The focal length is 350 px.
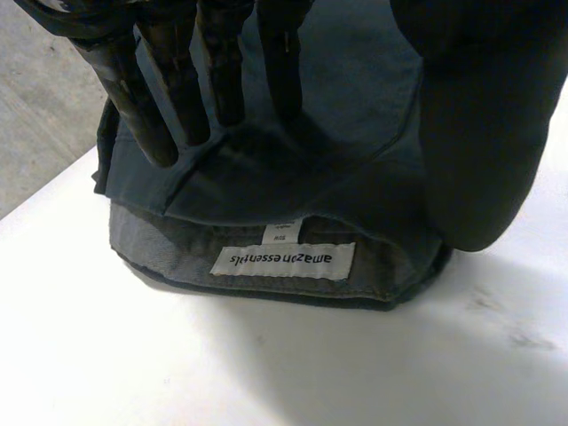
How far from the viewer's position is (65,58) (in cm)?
57.3

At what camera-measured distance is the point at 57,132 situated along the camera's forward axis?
1.910 ft

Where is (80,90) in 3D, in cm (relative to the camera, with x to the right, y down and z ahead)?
(-35.2, -21.7, 59.4)

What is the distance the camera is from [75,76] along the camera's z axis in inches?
23.11

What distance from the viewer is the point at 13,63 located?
20.91 inches

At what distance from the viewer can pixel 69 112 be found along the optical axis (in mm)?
589

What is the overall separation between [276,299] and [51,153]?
0.554 meters

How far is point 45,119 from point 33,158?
0.067 meters

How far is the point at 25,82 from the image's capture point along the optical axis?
0.544 m

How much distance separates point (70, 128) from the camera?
1.948 feet

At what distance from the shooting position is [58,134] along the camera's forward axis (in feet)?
1.912

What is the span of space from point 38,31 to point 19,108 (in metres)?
0.126

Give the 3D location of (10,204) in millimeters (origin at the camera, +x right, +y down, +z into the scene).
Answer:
(-441, -18, 554)
